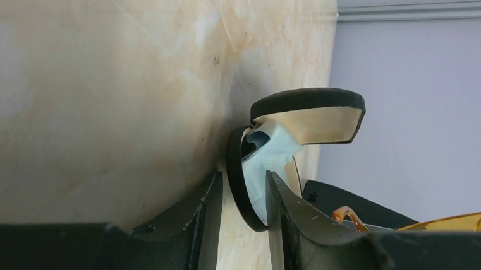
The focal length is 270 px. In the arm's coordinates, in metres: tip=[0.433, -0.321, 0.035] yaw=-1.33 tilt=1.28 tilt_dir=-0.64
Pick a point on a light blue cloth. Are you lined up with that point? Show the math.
Light blue cloth: at (276, 145)
Where the gripper would land if lowered vertically: (242, 178)
Error right in the image: about 0.018 m
Error up in the image: about 0.015 m
Image right, in the arm's axes = (cos(yaw), sin(yaw)) = (cos(-1.33), sin(-1.33)) = (0.238, -0.971)
Image up, in the arm's axes = (-sin(yaw), cos(yaw)) = (0.971, 0.238)
Move = error right * image right + error up * image up = 0.018 * (0.238, -0.971) + 0.015 * (0.971, 0.238) = (0.019, -0.014) m
Target = tip + move = (0.433, -0.321) + (0.019, -0.014) = (0.452, -0.335) m
Length of the move = sqrt(0.019^2 + (-0.014)^2) = 0.024 m
Lined up (within 0.02 m)? 0.024 >= 0.02, so no
